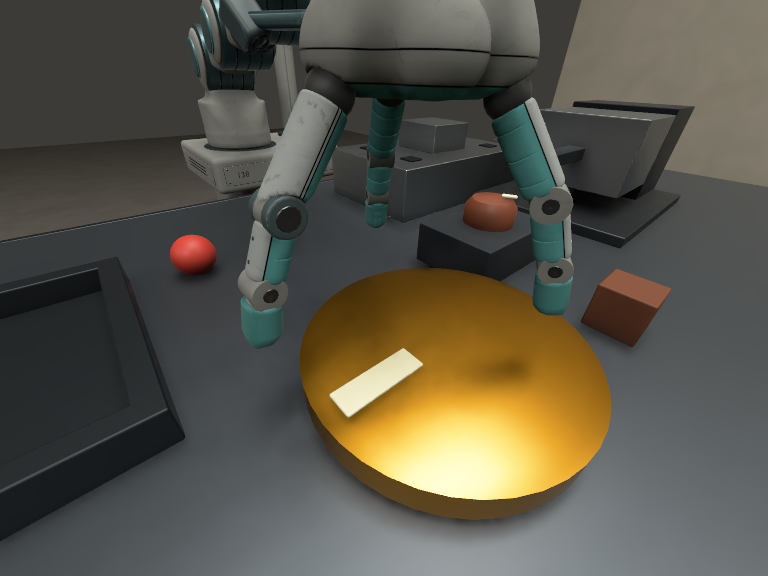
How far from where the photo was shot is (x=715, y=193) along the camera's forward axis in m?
0.76

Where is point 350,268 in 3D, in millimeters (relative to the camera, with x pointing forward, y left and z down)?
(421, 45, -26)

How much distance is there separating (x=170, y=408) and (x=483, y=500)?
20.0 cm

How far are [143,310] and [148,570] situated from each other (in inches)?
9.91

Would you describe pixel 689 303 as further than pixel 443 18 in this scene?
Yes

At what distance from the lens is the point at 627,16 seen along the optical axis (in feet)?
9.20

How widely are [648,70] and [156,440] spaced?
164.08 inches

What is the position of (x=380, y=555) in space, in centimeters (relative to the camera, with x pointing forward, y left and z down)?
(17.0, 0.2, 14.5)

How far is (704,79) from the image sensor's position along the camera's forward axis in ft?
8.52

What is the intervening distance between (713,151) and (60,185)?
6296 millimetres

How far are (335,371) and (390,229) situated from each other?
34.4 centimetres

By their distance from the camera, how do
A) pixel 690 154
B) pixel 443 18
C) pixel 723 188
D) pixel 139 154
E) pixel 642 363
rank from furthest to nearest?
1. pixel 139 154
2. pixel 690 154
3. pixel 723 188
4. pixel 642 363
5. pixel 443 18

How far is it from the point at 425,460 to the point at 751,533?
0.20 metres

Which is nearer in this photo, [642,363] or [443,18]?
[443,18]

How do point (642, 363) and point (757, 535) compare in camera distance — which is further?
point (642, 363)

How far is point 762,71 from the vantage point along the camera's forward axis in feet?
7.77

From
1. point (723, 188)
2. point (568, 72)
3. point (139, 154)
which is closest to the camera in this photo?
point (723, 188)

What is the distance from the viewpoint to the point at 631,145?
0.50 metres

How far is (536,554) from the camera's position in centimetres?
17.3

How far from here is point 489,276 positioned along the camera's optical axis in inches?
14.69

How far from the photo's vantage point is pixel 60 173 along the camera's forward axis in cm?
372.5

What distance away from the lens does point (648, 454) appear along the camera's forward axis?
0.22m

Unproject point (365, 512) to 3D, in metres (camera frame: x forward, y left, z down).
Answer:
(0.187, 0.011, 0.133)
